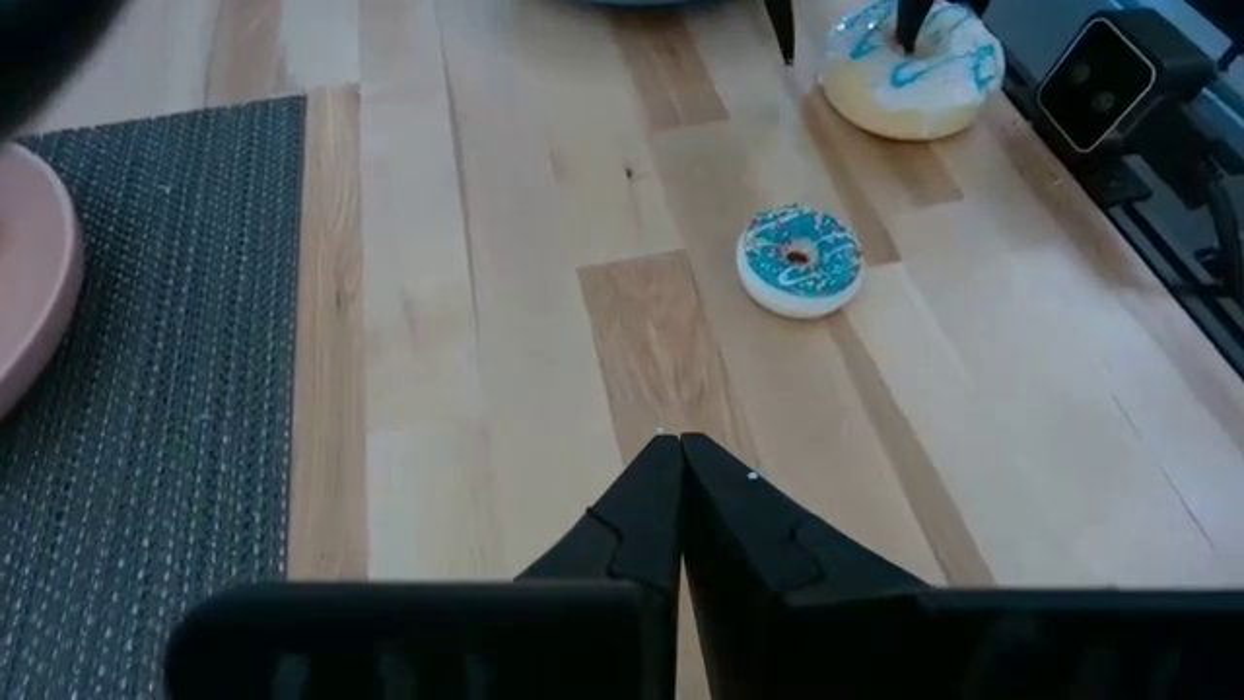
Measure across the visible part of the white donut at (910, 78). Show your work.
Actual span ≈ 8.1 cm
Edge pixels: (821, 70), (1003, 70)
Span in the image = 1003 − 821 = 182 px
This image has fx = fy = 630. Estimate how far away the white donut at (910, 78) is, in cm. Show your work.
Depth = focal length × actual span / span in the image = 630 × 8.1 / 182 = 28.0 cm
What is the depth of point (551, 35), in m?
0.344
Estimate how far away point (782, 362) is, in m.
0.238
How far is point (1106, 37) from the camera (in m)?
0.262
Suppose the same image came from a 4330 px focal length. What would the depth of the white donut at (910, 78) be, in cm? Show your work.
Depth = focal length × actual span / span in the image = 4330 × 8.1 / 182 = 192.7 cm
